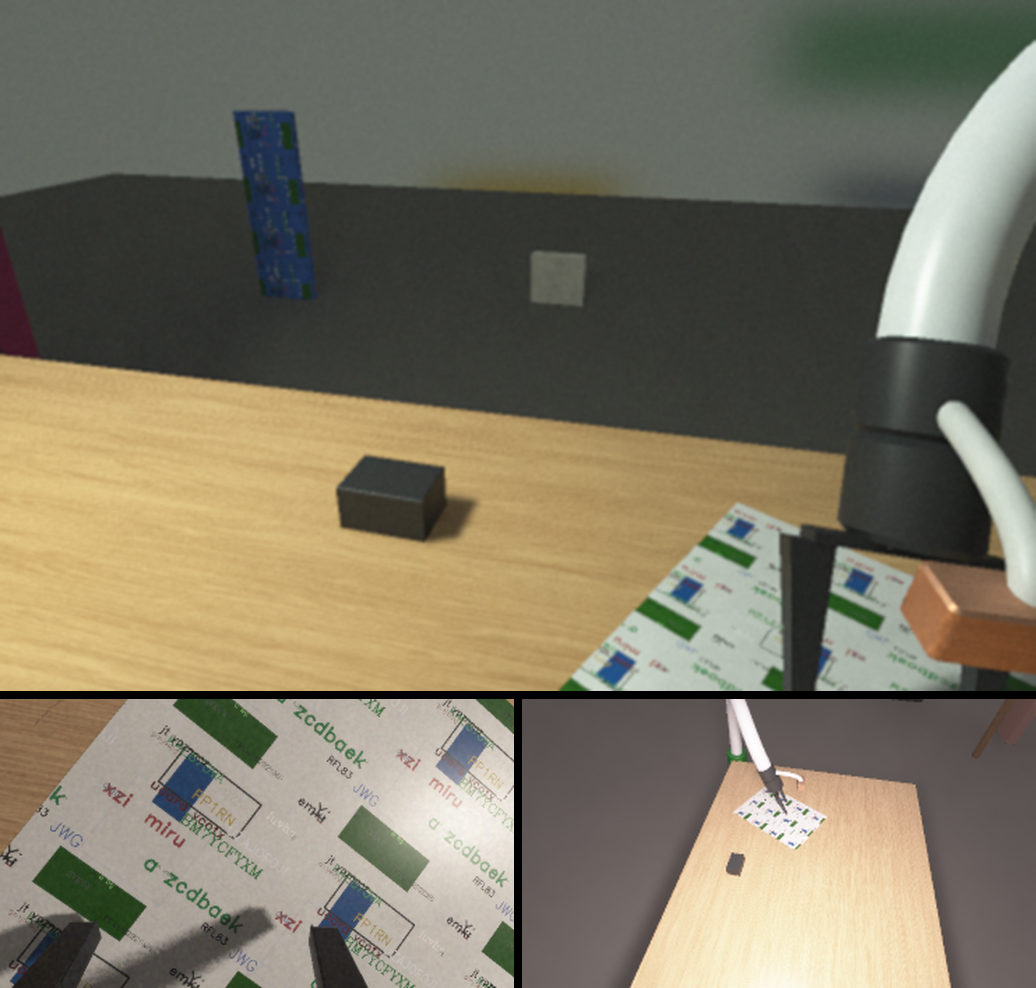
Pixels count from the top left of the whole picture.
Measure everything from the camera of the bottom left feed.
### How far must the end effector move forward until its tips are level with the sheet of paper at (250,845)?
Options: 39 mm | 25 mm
25 mm

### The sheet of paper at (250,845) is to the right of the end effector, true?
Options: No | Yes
Yes

